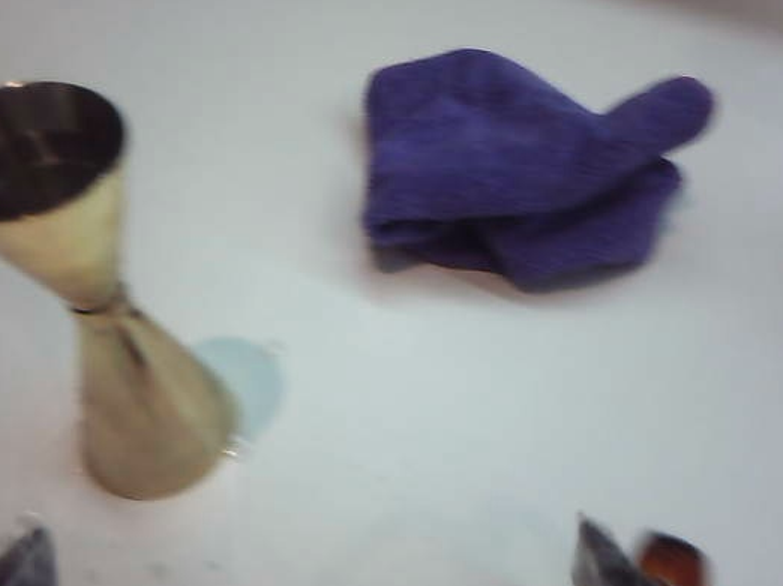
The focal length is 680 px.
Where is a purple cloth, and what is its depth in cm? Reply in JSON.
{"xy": [498, 176], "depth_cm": 26.1}
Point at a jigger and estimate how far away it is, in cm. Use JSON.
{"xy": [18, 167], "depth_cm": 15.2}
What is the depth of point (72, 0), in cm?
42.4
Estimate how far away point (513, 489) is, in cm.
22.6
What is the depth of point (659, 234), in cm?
30.5
